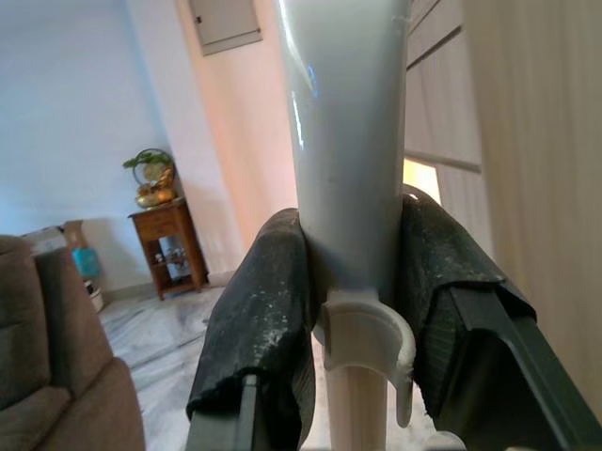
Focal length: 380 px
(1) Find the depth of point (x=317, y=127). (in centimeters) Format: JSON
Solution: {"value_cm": 6.7}
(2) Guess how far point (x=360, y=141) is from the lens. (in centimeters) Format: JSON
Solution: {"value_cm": 6.7}
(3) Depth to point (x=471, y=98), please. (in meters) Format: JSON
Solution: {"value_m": 0.912}
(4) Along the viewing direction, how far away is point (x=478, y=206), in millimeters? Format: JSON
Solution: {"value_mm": 1000}
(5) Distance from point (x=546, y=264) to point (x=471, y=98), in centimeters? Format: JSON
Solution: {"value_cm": 44.9}
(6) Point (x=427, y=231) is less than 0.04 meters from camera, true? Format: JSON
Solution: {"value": false}
